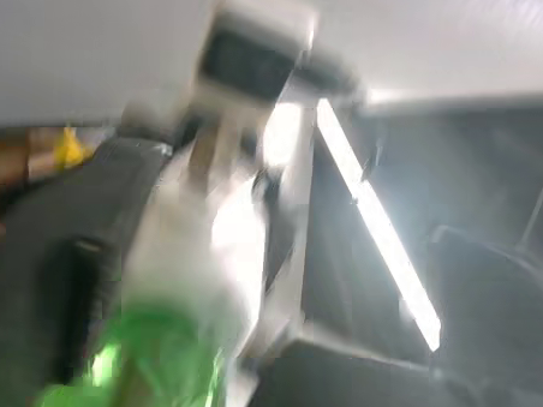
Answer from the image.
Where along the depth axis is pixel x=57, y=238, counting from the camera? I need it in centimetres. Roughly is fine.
6cm.

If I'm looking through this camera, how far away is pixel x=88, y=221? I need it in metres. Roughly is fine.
0.06m.

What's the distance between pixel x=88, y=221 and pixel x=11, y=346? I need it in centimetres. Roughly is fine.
2cm.

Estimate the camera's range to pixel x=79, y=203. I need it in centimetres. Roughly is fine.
7cm.

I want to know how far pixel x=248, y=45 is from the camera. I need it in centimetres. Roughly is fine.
20cm.

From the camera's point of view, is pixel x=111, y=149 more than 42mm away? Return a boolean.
True

